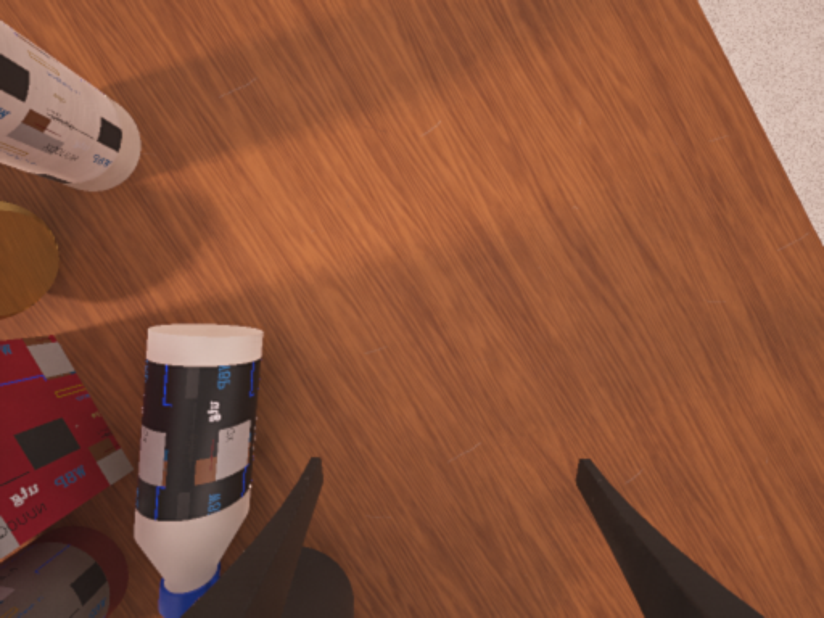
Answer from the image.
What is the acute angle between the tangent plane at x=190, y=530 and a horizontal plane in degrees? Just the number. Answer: 23
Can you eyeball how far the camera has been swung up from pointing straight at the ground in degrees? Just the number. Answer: 4
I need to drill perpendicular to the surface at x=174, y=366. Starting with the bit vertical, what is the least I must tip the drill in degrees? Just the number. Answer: 3
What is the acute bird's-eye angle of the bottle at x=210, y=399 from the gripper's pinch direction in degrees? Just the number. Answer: 84
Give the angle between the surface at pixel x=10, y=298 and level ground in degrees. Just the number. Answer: 90
